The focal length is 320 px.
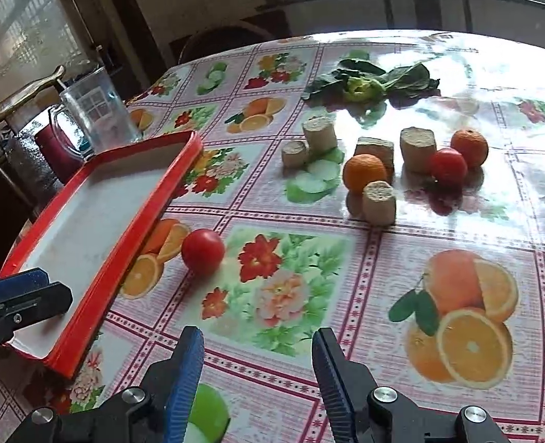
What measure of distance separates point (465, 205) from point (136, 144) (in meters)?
0.39

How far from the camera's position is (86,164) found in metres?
0.42

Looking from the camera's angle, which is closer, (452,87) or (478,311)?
(478,311)

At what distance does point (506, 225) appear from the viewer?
18.4cm

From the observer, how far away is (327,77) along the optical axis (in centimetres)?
40.6

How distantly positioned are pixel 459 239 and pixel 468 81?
0.27 meters

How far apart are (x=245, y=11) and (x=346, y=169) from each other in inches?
66.30

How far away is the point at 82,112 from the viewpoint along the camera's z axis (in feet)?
1.28

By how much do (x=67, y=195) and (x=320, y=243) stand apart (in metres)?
0.37

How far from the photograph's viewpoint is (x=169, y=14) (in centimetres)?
154.3

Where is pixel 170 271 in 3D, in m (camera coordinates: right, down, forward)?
(-0.080, 0.039, 0.239)

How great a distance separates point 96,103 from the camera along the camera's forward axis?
0.39 meters

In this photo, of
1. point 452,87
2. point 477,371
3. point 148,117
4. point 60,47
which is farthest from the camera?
point 60,47

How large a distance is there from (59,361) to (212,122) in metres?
0.37

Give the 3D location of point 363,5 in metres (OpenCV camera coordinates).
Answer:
(0.442, -1.034, 1.208)

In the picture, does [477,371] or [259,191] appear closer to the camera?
[477,371]

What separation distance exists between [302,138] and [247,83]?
20.8 centimetres

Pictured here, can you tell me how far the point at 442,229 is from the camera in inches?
7.83

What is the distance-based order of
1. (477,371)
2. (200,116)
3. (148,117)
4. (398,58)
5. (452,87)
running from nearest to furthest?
(477,371), (452,87), (398,58), (200,116), (148,117)

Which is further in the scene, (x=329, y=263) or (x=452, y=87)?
(x=452, y=87)

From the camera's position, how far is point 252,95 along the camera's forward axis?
45.2 cm

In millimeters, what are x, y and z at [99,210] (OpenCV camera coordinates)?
(-213, -18, 351)

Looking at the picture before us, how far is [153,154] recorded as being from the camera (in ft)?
1.29
